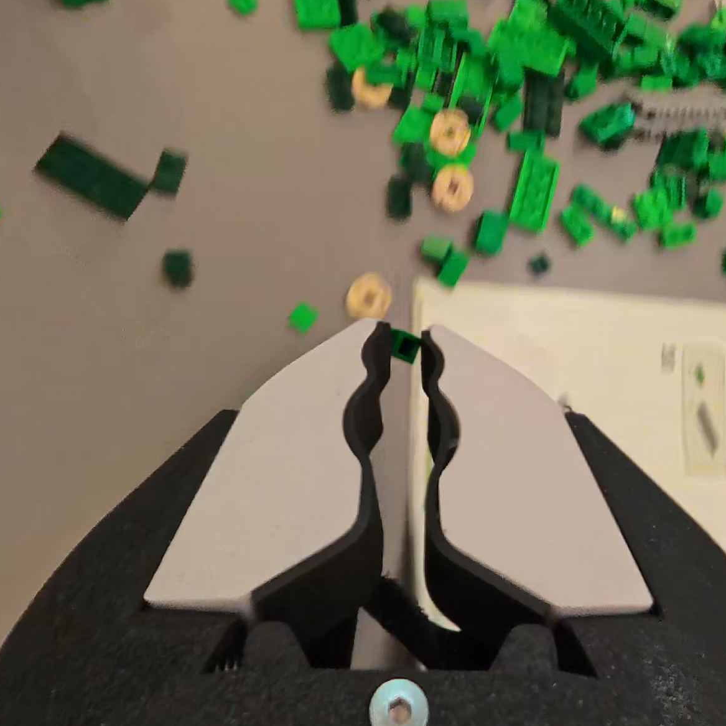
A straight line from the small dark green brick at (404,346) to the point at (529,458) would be 7.7 cm long.
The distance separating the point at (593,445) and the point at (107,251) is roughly 16.8 cm.
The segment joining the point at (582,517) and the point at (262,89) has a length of 19.1 cm.
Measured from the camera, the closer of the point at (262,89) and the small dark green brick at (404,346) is the small dark green brick at (404,346).
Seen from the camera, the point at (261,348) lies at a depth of 18.4 cm.
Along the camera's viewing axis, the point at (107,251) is 18.1 cm out.
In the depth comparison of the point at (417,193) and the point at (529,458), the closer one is the point at (529,458).
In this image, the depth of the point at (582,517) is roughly 7.1 cm.
